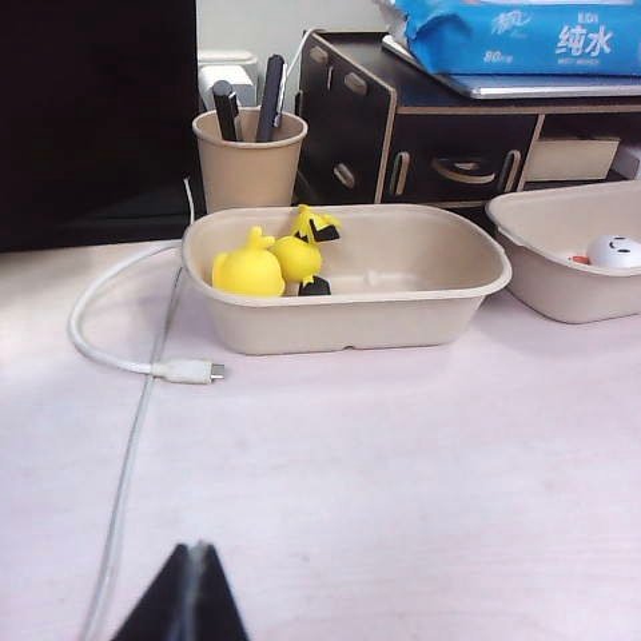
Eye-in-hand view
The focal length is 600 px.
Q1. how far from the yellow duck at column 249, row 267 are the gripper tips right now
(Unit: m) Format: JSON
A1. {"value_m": 0.245}

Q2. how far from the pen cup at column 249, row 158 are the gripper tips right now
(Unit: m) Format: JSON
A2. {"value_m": 0.306}

